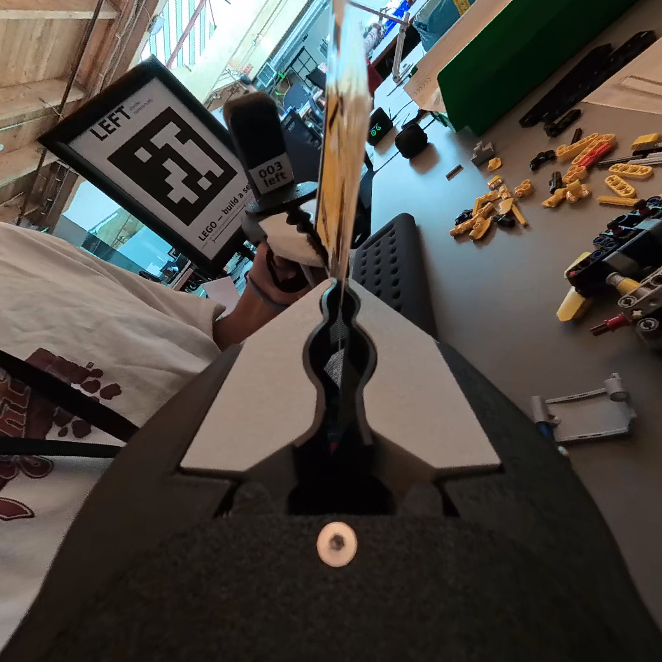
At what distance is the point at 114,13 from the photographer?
4.039m

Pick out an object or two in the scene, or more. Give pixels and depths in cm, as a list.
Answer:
- green box (547, 28): 36.1 cm
- framed sign (162, 164): 57.6 cm

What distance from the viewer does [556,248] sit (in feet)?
0.791

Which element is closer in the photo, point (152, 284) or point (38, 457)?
point (38, 457)

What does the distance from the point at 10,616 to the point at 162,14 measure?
6.115 m

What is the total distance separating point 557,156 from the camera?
29.0 cm

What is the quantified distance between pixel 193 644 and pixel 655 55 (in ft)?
1.575

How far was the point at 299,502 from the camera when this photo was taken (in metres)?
0.253

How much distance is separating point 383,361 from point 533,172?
0.333 metres

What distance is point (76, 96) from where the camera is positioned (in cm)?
467.4

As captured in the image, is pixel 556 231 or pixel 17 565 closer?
pixel 17 565

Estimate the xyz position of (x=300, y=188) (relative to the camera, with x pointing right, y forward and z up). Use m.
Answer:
(-0.028, 0.313, 0.137)

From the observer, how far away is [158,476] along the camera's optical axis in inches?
2.57

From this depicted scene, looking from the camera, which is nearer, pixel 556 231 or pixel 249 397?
pixel 249 397

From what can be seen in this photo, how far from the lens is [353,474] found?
23.6cm

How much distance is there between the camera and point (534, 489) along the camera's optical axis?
0.060m

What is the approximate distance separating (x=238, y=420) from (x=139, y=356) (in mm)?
280

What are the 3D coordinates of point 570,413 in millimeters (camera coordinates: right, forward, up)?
(128, 173, -44)
